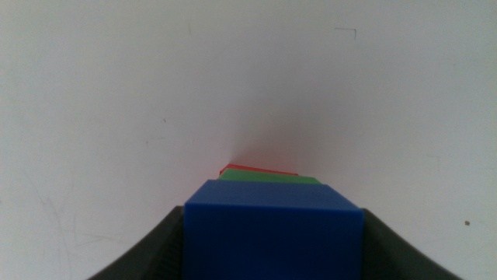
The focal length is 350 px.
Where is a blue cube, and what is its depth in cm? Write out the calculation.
Location: (272, 230)
Endpoints: (184, 230), (362, 230)
Size in the image = 362 - 184 = 178 px
Physical size: about 5.2 cm
Distance from the camera = focal length * physical size / size in the image = 350 * 5.2 / 178 = 10.2 cm
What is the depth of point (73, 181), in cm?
24.1
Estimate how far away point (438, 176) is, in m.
0.24
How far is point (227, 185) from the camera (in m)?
0.14
